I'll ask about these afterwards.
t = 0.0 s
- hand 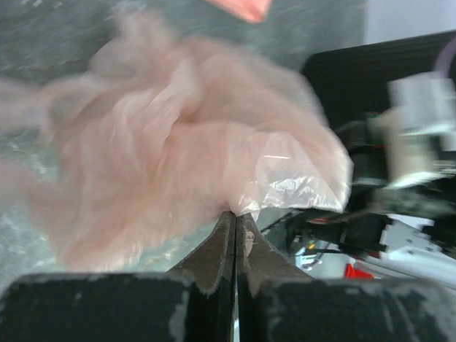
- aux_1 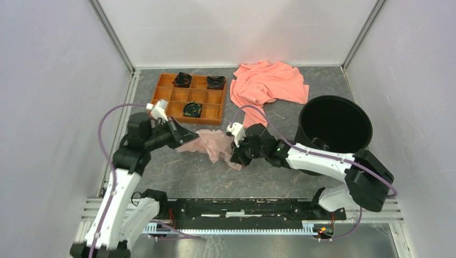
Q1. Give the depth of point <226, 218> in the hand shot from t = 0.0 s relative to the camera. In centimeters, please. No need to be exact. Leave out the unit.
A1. 12

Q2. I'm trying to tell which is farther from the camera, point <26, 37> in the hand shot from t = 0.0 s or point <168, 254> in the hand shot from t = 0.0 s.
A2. point <168, 254> in the hand shot from t = 0.0 s

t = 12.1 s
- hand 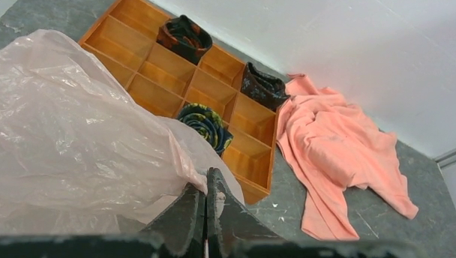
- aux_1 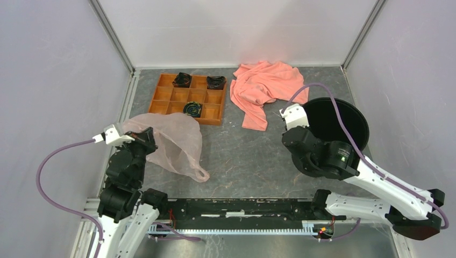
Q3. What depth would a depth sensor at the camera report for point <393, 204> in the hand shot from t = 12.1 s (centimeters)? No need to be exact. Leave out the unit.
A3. 72

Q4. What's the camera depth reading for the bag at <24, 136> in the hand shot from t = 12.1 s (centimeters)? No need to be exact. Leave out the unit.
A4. 15

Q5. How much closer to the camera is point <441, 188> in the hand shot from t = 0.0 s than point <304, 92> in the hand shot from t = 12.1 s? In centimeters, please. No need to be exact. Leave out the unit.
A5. 53

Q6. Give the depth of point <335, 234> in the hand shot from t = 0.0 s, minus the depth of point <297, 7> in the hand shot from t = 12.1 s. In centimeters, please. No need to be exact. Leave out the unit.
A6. -11

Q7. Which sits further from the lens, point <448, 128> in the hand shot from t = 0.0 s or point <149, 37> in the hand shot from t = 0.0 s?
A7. point <149, 37> in the hand shot from t = 0.0 s

